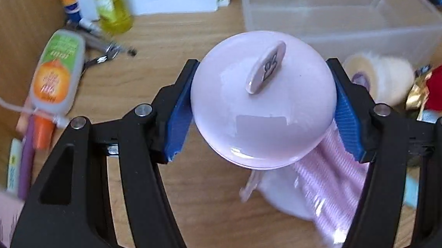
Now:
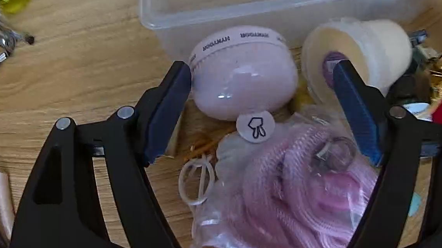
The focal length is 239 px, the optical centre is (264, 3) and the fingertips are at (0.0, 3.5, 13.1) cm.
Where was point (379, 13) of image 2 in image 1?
[394, 51]
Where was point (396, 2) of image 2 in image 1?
[406, 42]
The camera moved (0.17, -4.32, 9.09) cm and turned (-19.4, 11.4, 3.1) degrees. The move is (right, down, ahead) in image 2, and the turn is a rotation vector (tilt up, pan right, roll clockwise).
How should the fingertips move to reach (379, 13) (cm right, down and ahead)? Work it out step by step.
In image 1: (394, 51)
Lens distortion: too large to triangulate
Depth by eye ≈ 19.2 cm
Right of the camera ≈ 10.1 cm
Down from the camera ≈ 0.9 cm
Offset = (right, down, depth) - fingertips = (10.1, 0.9, 19.2) - (0.0, 3.5, 13.1) = (10.1, -2.6, 6.1) cm
Would the fingertips close on that exact spot? no
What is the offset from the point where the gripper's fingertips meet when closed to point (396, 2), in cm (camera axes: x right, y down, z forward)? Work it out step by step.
In image 1: (406, 42)
Lens distortion: too large to triangulate
Depth by eye ≈ 18.2 cm
Right of the camera ≈ 11.2 cm
Down from the camera ≈ -0.1 cm
Offset = (right, down, depth) - fingertips = (11.2, -0.1, 18.2) - (0.0, 3.5, 13.1) = (11.2, -3.6, 5.1) cm
Would the fingertips close on that exact spot? no
